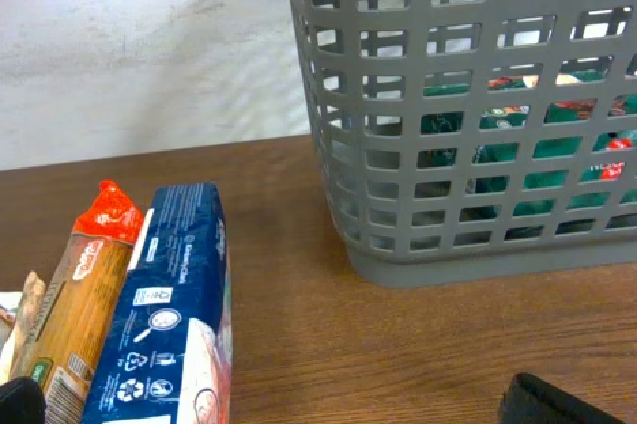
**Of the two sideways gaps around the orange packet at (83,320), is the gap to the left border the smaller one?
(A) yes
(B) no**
A

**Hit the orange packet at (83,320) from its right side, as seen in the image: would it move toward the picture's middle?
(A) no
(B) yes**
A

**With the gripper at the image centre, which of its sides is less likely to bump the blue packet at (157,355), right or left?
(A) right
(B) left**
A

